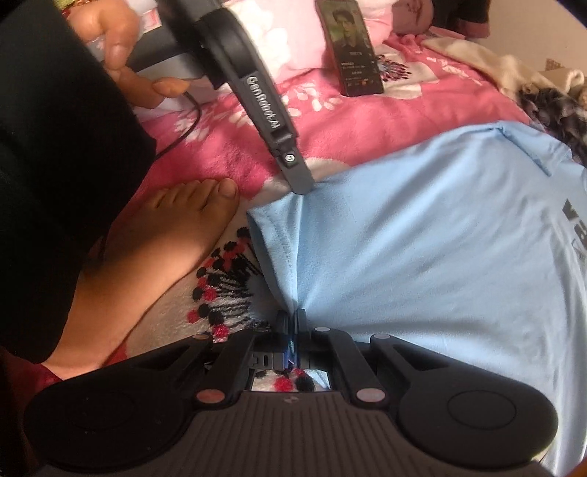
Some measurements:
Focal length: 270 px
<question>Is it the spot at pixel (301, 52) or the spot at pixel (368, 278) that's closer to the camera?</question>
<answer>spot at pixel (368, 278)</answer>
<question>Which is at a greater distance from the camera, the spot at pixel (342, 222) or the spot at pixel (135, 306)?</question>
<answer>spot at pixel (342, 222)</answer>
<question>Is the spot at pixel (331, 257) nearer the camera than the spot at pixel (337, 26), or is it the reverse?</question>
<answer>spot at pixel (331, 257)</answer>
<question>distance from camera to the spot at pixel (170, 281) (meters)? Leave out the unit.</question>
<answer>0.18</answer>
